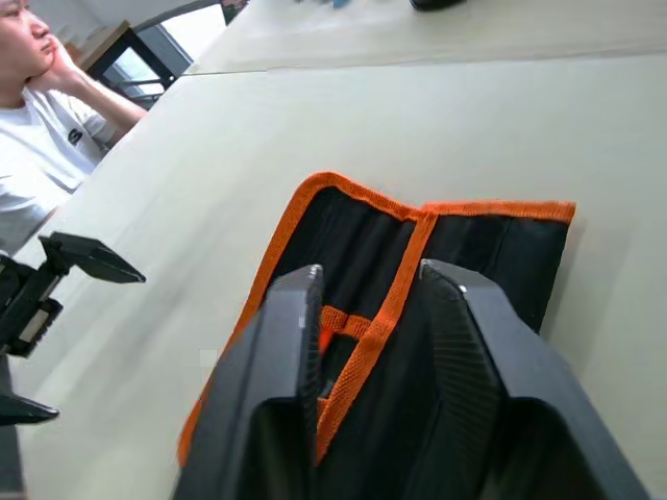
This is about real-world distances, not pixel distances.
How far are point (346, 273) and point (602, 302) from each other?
105 mm

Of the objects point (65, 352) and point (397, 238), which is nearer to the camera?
point (397, 238)

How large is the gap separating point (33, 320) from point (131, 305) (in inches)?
3.53

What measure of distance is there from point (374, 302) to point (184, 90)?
501mm

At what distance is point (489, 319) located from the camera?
0.069 metres

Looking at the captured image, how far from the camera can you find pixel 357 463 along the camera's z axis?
151 millimetres

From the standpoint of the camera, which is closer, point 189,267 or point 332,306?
point 332,306

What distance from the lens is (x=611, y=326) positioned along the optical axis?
13.1 centimetres

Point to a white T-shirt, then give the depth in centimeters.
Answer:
(41,147), 93.0 centimeters

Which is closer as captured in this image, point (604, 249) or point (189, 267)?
point (604, 249)

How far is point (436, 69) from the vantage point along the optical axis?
0.846ft

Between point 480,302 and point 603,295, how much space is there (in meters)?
0.091

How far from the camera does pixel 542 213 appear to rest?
0.509 feet

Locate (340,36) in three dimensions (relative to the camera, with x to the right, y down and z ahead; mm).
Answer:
(6, -189, 363)

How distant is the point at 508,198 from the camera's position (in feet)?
0.586

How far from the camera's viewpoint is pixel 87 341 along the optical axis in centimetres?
33.9

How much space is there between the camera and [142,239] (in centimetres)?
37.8

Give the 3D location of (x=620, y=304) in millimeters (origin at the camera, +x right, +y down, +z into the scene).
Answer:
(94, 18, 132)
